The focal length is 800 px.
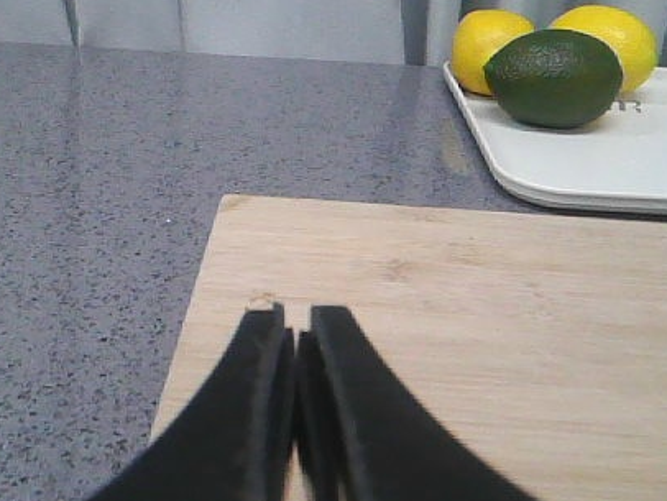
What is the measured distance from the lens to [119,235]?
0.37m

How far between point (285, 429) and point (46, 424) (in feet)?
0.59

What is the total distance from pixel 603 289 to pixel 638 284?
17mm

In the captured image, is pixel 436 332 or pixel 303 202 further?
pixel 303 202

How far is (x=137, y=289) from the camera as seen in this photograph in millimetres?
333

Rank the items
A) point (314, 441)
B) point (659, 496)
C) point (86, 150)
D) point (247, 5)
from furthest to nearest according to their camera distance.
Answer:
point (247, 5)
point (86, 150)
point (659, 496)
point (314, 441)

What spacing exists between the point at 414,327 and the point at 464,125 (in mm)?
278

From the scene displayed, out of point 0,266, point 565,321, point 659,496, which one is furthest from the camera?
point 0,266

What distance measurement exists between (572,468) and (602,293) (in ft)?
0.35

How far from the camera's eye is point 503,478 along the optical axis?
0.251 feet

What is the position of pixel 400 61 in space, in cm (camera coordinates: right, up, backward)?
(5.7, 16.1, -68.0)

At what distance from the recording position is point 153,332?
0.31 metres

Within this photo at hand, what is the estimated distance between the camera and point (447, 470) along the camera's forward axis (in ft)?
0.26

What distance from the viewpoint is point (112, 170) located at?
1.436ft

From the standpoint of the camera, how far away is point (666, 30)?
695mm

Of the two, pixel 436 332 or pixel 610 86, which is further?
pixel 610 86

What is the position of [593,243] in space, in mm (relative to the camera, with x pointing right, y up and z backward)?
(116, 3, -368)

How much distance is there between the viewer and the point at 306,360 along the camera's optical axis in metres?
0.12

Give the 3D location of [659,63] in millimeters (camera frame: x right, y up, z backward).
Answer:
(289, 167, -721)

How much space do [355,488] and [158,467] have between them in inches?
0.73

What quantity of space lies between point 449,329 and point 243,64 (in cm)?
40.4

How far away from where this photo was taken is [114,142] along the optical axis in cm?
47.4

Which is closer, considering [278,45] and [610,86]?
[610,86]
